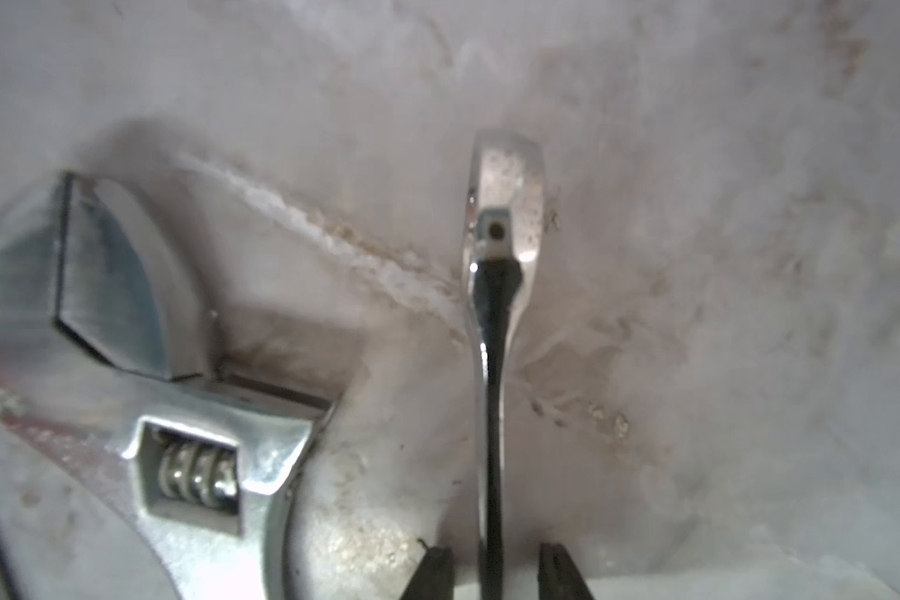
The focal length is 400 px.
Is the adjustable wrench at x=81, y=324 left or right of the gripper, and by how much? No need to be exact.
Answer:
Left by 8 centimeters.
